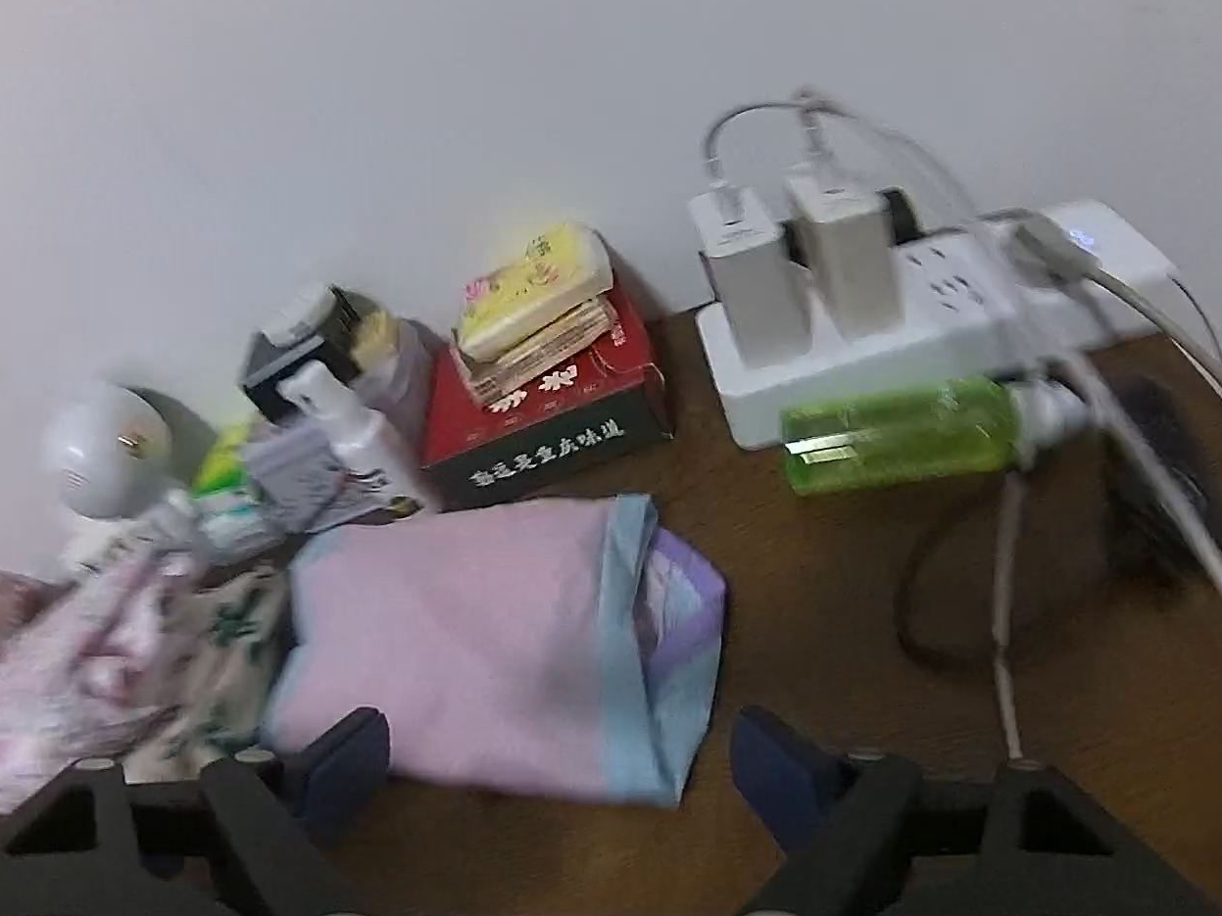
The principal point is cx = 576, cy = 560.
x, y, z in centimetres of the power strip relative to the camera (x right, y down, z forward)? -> (12.6, -7.7, 24.2)
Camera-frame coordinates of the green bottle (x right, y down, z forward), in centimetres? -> (11.6, -3.9, 22.7)
